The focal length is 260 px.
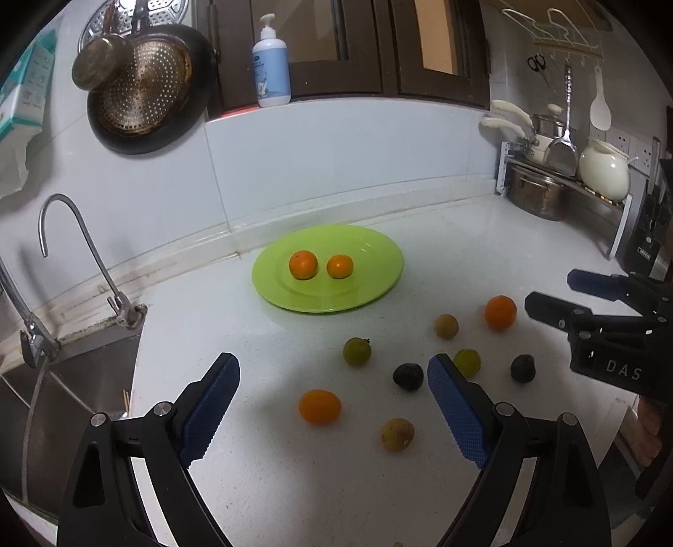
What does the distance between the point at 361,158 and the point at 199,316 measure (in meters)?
0.401

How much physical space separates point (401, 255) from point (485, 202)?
1.353 ft

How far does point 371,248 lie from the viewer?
40.5 cm

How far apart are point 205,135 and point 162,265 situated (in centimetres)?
24.4

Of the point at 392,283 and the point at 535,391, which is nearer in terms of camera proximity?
the point at 535,391

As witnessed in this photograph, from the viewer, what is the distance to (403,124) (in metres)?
0.442

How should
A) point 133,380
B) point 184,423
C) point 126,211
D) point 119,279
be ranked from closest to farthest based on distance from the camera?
point 184,423 → point 133,380 → point 126,211 → point 119,279

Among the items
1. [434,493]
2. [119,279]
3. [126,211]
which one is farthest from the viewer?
[119,279]

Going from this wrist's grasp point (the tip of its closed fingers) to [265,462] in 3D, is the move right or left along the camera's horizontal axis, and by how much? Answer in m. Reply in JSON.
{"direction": "left", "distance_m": 0.057}

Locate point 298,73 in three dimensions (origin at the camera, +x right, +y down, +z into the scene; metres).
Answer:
(-0.068, -0.409, 0.372)

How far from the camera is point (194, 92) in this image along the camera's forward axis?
10.13 inches

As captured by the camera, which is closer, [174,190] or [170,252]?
[174,190]

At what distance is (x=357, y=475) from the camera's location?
0.165 metres

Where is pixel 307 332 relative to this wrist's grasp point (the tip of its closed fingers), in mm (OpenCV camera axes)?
(-30, 19, 165)

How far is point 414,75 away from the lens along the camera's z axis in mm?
435

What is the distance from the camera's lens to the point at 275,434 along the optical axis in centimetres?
19.9

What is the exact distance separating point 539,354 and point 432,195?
0.441 meters

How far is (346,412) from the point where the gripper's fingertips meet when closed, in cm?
11.5

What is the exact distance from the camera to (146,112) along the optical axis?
23.4 centimetres

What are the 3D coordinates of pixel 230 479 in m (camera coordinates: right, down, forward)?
(-0.088, 0.165, 0.162)

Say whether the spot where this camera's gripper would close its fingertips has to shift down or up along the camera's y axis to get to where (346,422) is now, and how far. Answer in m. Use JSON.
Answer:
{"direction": "down", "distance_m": 0.085}

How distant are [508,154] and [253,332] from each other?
75.8 cm

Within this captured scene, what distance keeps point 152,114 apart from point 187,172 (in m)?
0.125

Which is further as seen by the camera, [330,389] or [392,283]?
[392,283]

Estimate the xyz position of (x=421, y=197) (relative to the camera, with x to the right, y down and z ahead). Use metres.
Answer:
(0.202, -0.202, 0.545)

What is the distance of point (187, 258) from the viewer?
0.420 meters

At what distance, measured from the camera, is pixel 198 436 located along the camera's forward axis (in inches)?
2.57
